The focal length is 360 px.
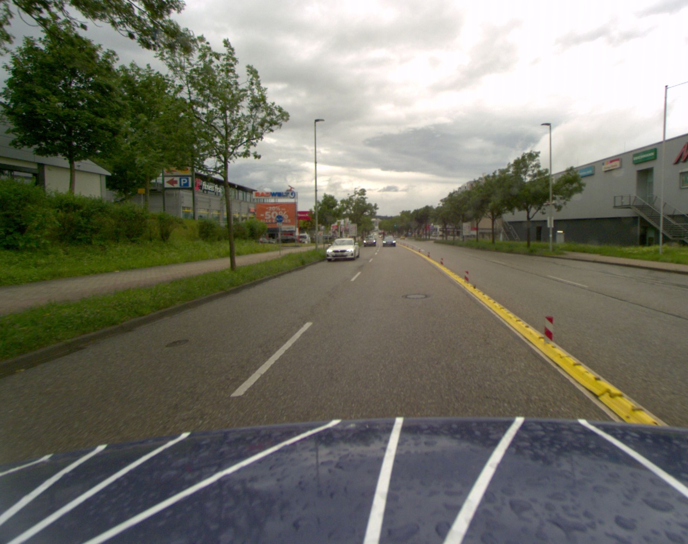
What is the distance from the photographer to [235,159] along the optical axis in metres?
13.6

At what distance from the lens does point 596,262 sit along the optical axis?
19076 millimetres

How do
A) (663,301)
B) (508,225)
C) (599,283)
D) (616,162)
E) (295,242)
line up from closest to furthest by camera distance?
(663,301) < (599,283) < (616,162) < (295,242) < (508,225)

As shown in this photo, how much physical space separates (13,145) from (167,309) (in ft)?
65.2

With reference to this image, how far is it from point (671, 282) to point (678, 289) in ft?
5.28

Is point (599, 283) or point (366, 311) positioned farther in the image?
point (599, 283)

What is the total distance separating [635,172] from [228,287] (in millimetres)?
40739

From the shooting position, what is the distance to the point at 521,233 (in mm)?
63022

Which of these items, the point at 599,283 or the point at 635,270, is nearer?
the point at 599,283

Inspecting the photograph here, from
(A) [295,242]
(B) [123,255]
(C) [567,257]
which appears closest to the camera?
(B) [123,255]

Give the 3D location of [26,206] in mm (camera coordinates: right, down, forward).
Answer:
(-12007, -2641, 15810)

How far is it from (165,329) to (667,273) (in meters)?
18.8

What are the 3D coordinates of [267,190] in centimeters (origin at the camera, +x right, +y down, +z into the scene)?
(-935, -1067, 4771)

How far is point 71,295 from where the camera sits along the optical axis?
11387 millimetres

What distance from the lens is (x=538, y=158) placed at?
2835 cm

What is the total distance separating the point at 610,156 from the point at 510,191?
18898mm

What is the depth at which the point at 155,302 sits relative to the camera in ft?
29.5

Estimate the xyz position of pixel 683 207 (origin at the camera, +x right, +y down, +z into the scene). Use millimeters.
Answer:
(29804, -5484, 26505)

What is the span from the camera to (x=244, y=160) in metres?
12.9

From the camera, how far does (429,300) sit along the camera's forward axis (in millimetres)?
8697

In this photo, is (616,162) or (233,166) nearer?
(233,166)

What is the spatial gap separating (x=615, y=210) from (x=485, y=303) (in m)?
40.0

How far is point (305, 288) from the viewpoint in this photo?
12.0 metres
